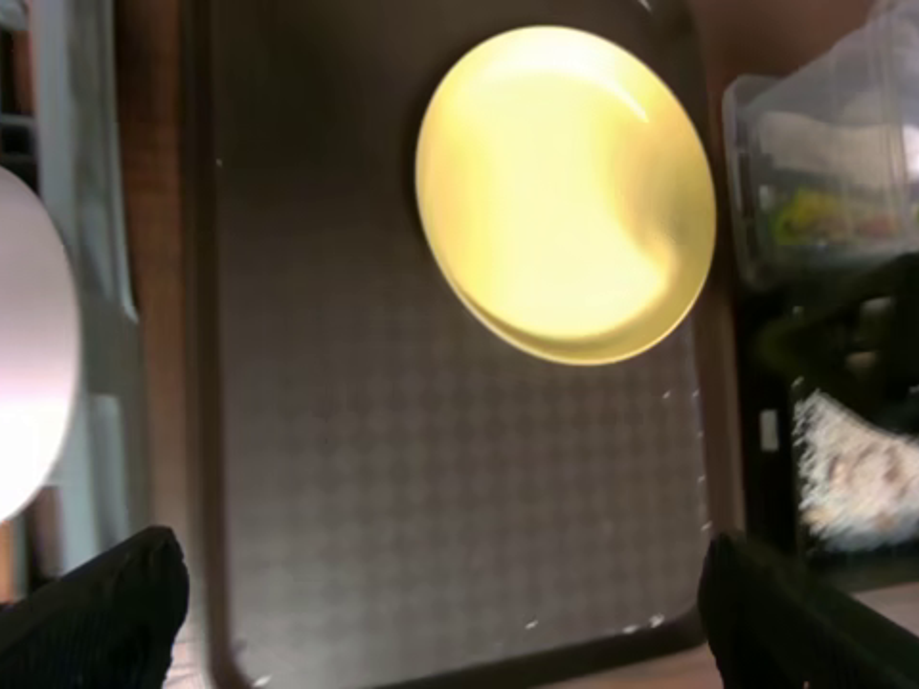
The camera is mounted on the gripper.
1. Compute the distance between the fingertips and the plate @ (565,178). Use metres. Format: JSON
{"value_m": 0.30}
